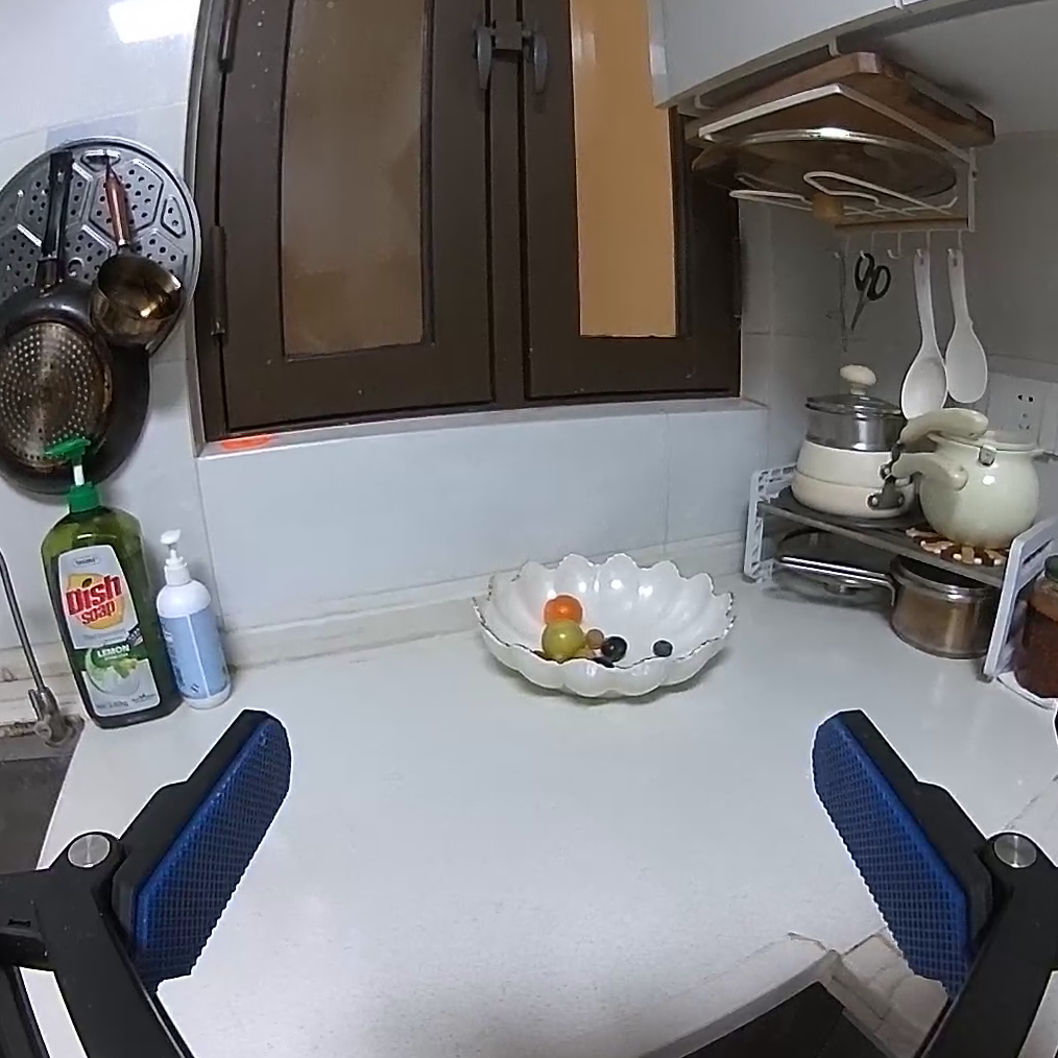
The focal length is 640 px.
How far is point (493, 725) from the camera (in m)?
0.595
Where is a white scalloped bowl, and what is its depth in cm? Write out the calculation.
Pixel: (695, 618)
Opposite edges: (478, 626), (732, 626)
Size in the image = 732 - 478 = 254 px
Actual size ~ 27.9 cm
Depth = focal length * actual size / size in the image = 640 * 27.9 / 254 = 70.3 cm
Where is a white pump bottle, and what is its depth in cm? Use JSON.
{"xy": [191, 633], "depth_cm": 57.2}
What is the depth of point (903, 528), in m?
0.715
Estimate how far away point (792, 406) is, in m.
0.936
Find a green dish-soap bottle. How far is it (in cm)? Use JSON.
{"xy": [107, 618], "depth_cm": 51.8}
